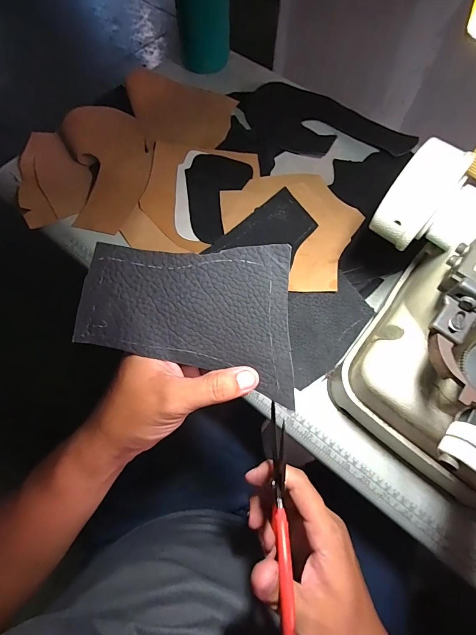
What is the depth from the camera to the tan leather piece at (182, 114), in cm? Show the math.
Opposite edges: (126, 90), (230, 125)
Physical span across the line of sight ≈ 17.4 cm
Apparent span = √((230 - 126)² + (125 - 90)²) = 110 px
Focal length ≈ 330 px
Distance from the camera = focal length × physical span / apparent span = 330 × 17.4 / 110 = 52.2 cm
